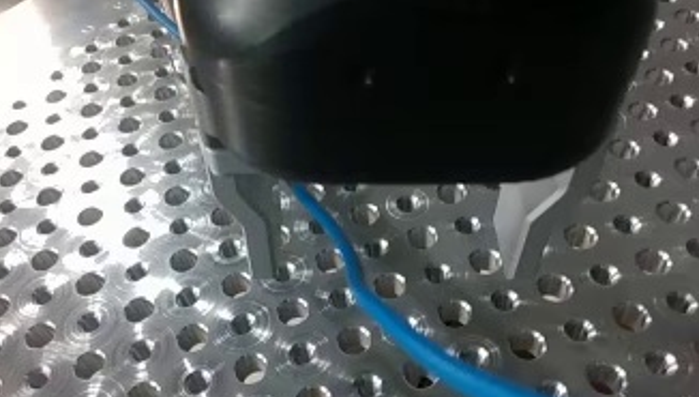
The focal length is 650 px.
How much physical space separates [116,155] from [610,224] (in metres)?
0.166

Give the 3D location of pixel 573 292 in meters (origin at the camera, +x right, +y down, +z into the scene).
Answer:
(0.060, 0.025, 0.175)

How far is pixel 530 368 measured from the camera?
16.1 cm

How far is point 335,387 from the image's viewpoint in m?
0.163

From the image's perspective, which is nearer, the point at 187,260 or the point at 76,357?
the point at 76,357

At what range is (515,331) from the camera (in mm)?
169

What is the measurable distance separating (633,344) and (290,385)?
0.087 metres

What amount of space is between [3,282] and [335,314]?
0.105 meters

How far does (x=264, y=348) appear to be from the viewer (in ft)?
0.566

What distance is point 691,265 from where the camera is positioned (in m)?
0.177

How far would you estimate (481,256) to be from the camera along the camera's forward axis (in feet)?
0.614

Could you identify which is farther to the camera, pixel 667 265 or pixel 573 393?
pixel 667 265

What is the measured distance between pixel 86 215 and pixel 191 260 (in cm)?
4.3

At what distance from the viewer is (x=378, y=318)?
0.558 feet

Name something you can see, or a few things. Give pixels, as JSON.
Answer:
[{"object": "blue cable", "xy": [438, 363]}]

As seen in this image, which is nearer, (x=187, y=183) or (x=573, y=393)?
(x=573, y=393)

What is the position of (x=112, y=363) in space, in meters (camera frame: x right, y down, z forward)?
(-0.064, 0.045, 0.174)

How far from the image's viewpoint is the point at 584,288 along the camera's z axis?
0.176 m
